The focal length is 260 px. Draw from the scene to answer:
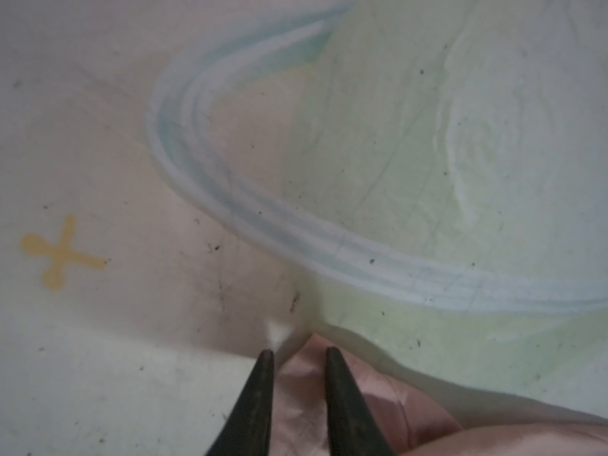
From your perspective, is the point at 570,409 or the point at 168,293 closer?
the point at 168,293

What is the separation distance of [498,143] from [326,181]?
0.071 meters

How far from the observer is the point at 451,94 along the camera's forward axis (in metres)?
0.094

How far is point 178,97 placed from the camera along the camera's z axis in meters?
0.079

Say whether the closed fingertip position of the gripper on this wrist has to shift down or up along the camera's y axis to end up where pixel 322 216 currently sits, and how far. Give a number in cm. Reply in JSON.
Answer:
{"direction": "up", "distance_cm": 5.2}

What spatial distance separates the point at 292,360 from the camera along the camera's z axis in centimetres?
10.3

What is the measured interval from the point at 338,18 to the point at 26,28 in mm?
91

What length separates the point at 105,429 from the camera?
9.7 cm

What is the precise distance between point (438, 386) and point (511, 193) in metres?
0.086

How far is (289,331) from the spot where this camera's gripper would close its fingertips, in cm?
1.3

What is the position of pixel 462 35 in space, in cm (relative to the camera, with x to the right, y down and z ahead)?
(5.7, -6.5, 9.0)

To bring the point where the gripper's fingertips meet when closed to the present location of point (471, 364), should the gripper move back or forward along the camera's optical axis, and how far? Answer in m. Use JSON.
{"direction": "forward", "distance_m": 0.027}

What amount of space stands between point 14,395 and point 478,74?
19.7 centimetres

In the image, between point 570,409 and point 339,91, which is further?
point 570,409

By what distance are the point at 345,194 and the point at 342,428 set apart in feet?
0.215

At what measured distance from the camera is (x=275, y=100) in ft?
0.276

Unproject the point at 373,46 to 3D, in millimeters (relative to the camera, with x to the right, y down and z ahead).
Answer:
(24, -58, 86)

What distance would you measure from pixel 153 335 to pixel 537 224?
16.2cm

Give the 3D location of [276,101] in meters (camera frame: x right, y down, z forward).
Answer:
(-0.009, -0.040, 0.084)

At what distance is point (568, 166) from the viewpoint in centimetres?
11.0

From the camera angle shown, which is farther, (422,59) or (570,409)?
(570,409)

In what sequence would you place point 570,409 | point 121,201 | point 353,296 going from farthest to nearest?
point 570,409 > point 353,296 > point 121,201

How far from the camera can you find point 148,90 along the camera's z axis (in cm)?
7.7

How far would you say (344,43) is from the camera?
3.32 inches

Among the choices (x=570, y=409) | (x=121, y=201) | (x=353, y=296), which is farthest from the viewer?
(x=570, y=409)

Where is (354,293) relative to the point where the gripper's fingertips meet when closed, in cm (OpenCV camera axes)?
(2.2, -2.4, 0.8)

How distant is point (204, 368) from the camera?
9.9cm
